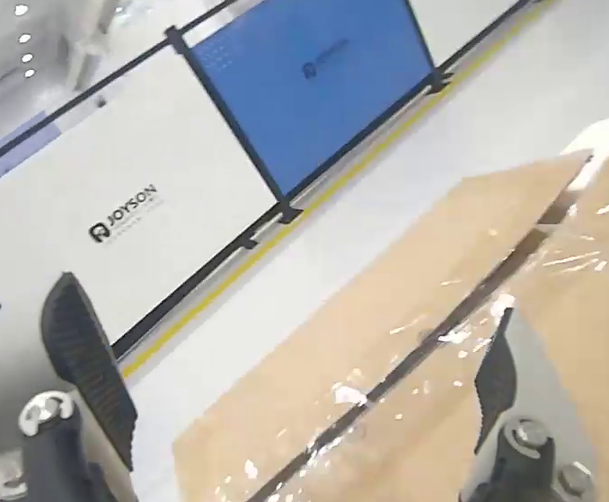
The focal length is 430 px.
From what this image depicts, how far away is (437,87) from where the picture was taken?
3.03 meters

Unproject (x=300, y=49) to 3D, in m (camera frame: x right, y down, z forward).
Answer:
(-0.025, -1.127, 2.488)

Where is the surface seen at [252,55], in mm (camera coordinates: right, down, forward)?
(-278, -1048, 2360)

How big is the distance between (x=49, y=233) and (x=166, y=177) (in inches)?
24.74

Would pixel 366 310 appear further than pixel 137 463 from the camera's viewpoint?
No

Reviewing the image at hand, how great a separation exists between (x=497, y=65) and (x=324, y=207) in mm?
1482

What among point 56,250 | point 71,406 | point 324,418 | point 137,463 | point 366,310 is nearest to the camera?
point 71,406

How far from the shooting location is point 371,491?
18.4 cm

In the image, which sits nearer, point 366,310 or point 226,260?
point 366,310

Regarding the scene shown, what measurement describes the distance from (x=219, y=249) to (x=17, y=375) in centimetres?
239.6

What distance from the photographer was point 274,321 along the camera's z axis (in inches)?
70.51

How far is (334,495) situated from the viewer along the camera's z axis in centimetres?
19.1

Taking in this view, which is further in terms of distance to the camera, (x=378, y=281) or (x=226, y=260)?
(x=226, y=260)

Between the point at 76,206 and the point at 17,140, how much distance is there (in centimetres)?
36.9

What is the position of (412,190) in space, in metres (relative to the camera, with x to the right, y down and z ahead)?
(0.513, -0.284, 2.092)

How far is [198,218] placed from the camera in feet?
7.69

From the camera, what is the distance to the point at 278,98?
2.48 metres

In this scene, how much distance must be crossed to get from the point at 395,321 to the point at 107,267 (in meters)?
2.13

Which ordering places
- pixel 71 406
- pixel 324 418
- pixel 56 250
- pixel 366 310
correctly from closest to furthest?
pixel 71 406
pixel 324 418
pixel 366 310
pixel 56 250

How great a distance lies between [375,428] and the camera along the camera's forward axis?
0.677 feet

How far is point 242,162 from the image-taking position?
2441 millimetres

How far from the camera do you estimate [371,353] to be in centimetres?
25.0

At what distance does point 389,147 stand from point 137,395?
1973 mm
